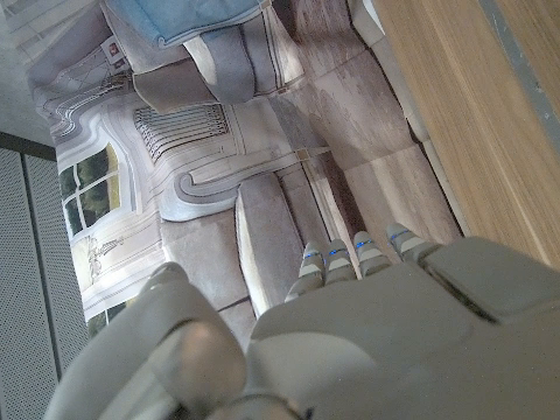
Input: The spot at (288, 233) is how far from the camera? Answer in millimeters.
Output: 466 millimeters, roughly.
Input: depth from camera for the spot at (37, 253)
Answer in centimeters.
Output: I'd estimate 118.2 centimeters.
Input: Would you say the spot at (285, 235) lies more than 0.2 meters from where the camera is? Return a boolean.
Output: True
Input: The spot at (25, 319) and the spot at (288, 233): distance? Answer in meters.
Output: About 1.256 meters.
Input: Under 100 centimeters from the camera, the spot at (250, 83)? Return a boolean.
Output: True
